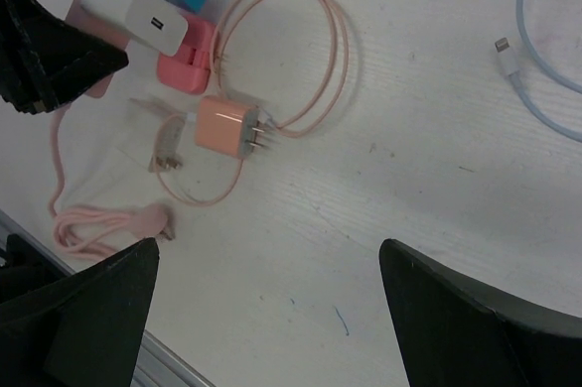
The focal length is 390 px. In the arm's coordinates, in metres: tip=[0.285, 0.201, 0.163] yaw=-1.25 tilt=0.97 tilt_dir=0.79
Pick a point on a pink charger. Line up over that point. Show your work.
Pink charger: at (186, 72)
Going straight down, the gripper lands at: (389, 217)
Offset right in the image ≈ -0.175 m
Offset up in the image ≈ 0.123 m
Image right, in the arm's axes = (cos(yaw), sin(yaw)) = (cos(-1.25), sin(-1.25)) = (0.315, -0.949)
Image up, in the arm's axes = (-sin(yaw), cos(yaw)) = (0.949, 0.315)
Move = offset right · image right + offset up · image up = -0.175 · (0.315, -0.949) + 0.123 · (0.949, 0.315) = (0.062, 0.205) m
Goal = tip + move = (0.285, 0.201) + (0.062, 0.205) = (0.347, 0.406) m
Length of the move = √(0.062² + 0.205²) = 0.214 m
Lined up before the move (within 0.02 m)? 0.214 ≥ 0.02, so no
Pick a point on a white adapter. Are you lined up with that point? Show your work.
White adapter: at (123, 3)
Going straight down, the gripper lands at: (389, 217)
Offset right in the image ≈ -0.148 m
Offset up in the image ≈ 0.146 m
Image right, in the arm's axes = (cos(yaw), sin(yaw)) = (cos(-1.25), sin(-1.25)) = (0.315, -0.949)
Image up, in the arm's axes = (-sin(yaw), cos(yaw)) = (0.949, 0.315)
Move = offset right · image right + offset up · image up = -0.148 · (0.315, -0.949) + 0.146 · (0.949, 0.315) = (0.092, 0.186) m
Goal = tip + move = (0.285, 0.201) + (0.092, 0.186) = (0.377, 0.387) m
Length of the move = √(0.092² + 0.186²) = 0.208 m
Lined up (within 0.02 m)? 0.208 ≥ 0.02, so no
